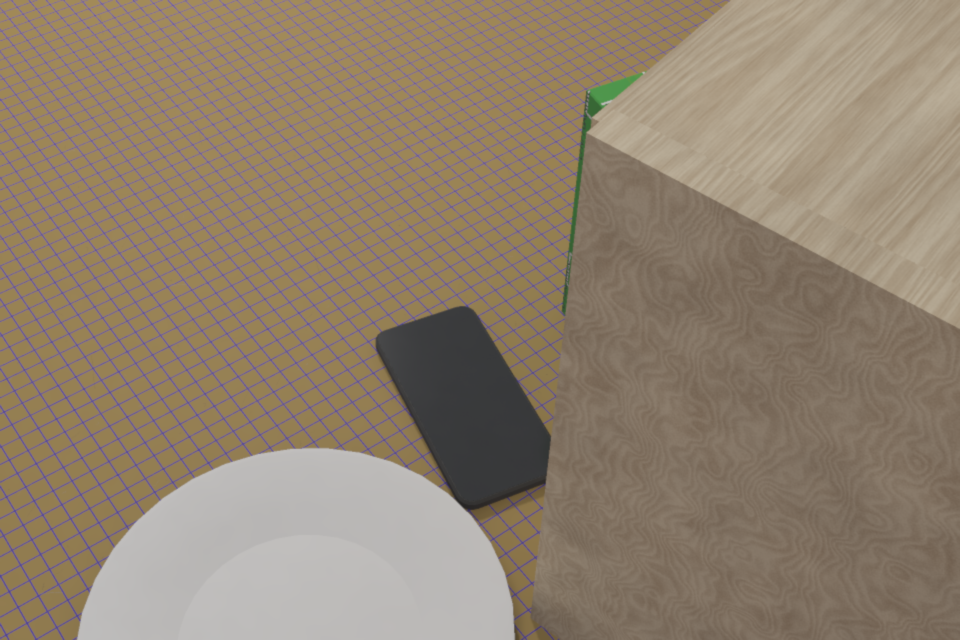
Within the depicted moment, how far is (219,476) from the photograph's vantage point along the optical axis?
724mm

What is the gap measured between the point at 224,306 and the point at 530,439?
8.96 inches

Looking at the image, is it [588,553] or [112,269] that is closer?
[588,553]

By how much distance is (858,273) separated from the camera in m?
0.39

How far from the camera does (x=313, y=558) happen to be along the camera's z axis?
0.71 m

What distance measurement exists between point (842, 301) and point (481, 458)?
377mm

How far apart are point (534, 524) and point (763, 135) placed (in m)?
0.35

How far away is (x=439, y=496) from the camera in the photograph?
71.9 cm

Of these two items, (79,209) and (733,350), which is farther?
(79,209)

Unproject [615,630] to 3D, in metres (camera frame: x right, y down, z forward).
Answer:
(0.068, 0.156, 0.636)

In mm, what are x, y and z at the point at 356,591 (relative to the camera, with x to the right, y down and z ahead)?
(-68, 149, 695)

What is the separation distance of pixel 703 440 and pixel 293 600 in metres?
0.29

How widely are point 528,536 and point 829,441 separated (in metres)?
0.31

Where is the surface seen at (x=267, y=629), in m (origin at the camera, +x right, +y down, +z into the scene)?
(-0.114, 0.166, 0.679)

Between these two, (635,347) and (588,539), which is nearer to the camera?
(635,347)

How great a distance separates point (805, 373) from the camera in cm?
43.4

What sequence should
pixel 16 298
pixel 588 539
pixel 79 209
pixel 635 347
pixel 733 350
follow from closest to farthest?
pixel 733 350 < pixel 635 347 < pixel 588 539 < pixel 16 298 < pixel 79 209

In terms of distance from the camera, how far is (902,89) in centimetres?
45.4

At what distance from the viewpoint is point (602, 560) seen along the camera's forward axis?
602mm

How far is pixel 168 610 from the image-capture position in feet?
2.24

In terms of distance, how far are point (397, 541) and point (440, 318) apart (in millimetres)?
169

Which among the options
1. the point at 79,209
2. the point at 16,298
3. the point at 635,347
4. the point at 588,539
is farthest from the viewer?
the point at 79,209

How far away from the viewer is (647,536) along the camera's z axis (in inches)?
22.17
